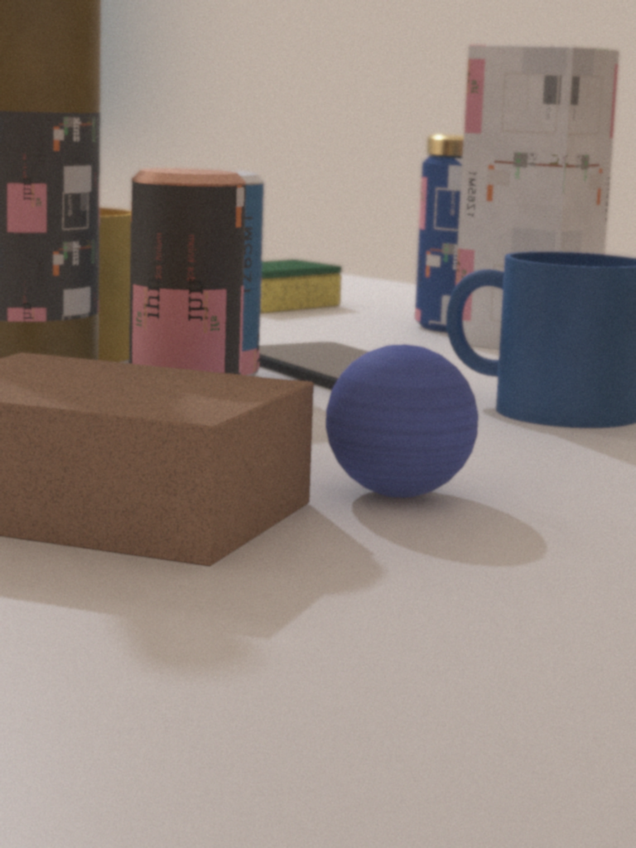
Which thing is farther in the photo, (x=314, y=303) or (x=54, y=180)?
(x=314, y=303)

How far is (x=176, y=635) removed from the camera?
0.531m

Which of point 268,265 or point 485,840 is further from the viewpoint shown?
point 268,265

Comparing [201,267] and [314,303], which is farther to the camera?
[314,303]

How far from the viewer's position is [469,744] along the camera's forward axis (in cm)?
45.2

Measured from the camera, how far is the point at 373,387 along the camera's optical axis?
68.8 cm

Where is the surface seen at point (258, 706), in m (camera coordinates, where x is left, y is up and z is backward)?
(0.017, -0.081, -0.473)

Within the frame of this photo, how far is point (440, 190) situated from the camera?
1178mm

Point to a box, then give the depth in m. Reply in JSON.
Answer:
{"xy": [149, 456], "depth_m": 0.606}

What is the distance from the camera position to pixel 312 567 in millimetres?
610

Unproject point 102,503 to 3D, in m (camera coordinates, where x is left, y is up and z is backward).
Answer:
(0.081, -0.030, -0.617)

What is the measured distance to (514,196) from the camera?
3.627ft

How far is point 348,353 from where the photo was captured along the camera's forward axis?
1045 millimetres

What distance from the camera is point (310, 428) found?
69.3cm

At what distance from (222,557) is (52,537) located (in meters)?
0.067

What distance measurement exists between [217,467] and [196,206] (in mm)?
178

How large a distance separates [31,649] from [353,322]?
747 millimetres

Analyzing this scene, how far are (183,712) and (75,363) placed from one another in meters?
0.277
